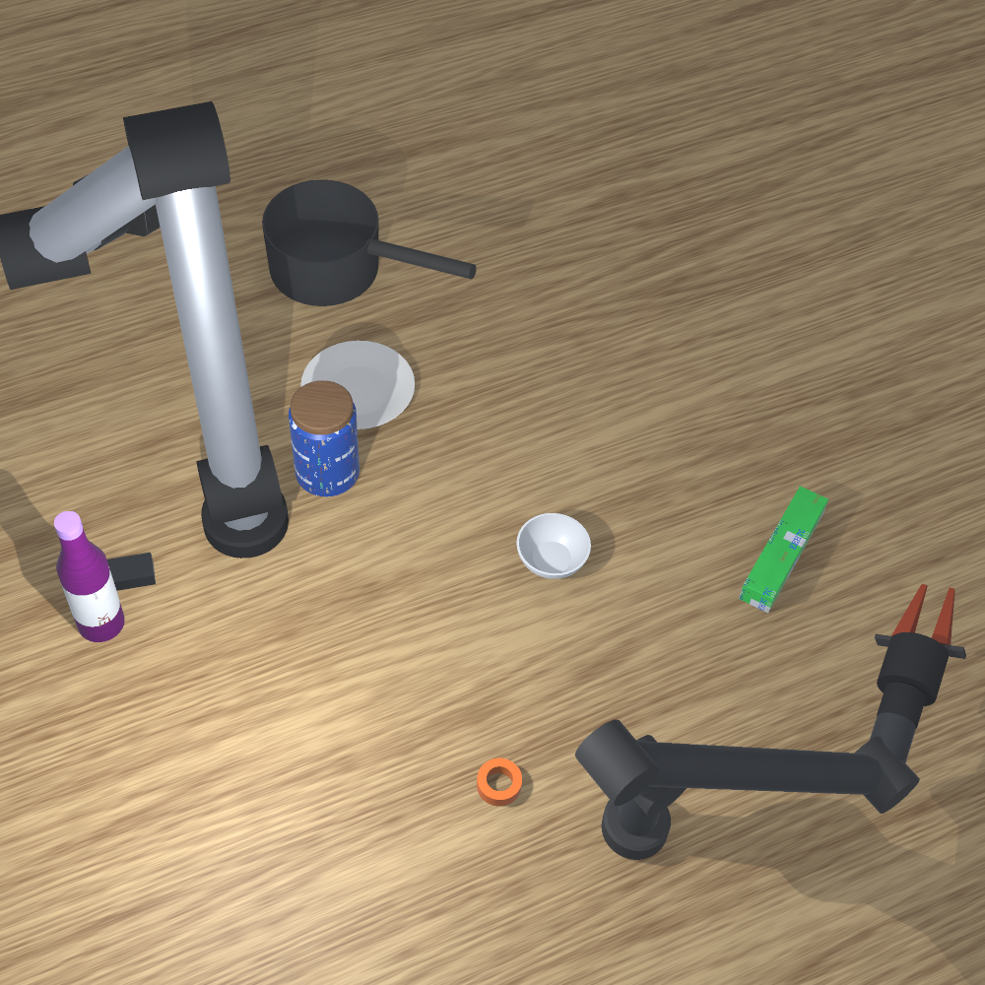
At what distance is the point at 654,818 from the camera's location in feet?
5.836

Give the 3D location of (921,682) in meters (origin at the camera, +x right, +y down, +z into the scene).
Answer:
(0.504, 0.223, 1.826)

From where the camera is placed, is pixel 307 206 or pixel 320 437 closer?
pixel 320 437

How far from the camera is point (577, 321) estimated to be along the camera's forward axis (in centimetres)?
230.7

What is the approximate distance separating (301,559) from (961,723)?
2.857 ft

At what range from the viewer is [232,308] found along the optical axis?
5.831 feet

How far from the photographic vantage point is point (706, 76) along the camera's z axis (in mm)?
2632

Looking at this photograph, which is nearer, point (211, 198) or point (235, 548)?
point (211, 198)

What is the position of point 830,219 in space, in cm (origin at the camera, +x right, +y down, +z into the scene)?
(53.4, -43.1, 244.8)

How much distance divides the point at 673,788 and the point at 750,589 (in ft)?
1.299

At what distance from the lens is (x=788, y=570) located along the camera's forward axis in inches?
79.76

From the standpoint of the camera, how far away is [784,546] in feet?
6.718

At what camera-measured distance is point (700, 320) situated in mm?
2317

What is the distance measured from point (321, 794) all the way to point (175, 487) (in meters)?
0.499

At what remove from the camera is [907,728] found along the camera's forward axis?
1.812 meters

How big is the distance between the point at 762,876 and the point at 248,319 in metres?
1.081

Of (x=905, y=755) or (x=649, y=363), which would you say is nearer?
(x=905, y=755)
